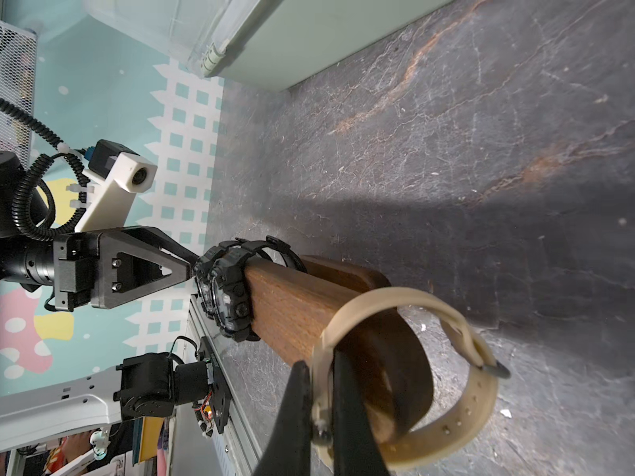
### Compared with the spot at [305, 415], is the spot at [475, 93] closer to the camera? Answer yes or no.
No

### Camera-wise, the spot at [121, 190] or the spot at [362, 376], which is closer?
The spot at [362, 376]

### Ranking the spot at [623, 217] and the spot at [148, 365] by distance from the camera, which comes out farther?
The spot at [148, 365]

